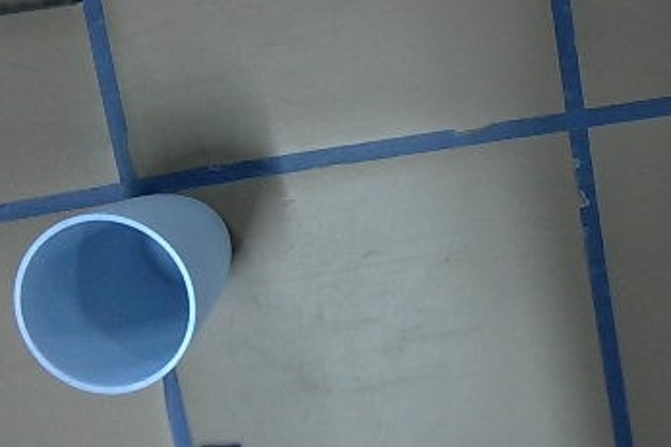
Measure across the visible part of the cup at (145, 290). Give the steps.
Actual span: about 9.6 cm
Edge pixels: (20, 327), (228, 266)
Span in pixels = sqrt((228 - 20)^2 + (327 - 266)^2) = 217 px
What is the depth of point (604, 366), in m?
0.487
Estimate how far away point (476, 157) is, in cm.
47.3
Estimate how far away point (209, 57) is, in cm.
47.0
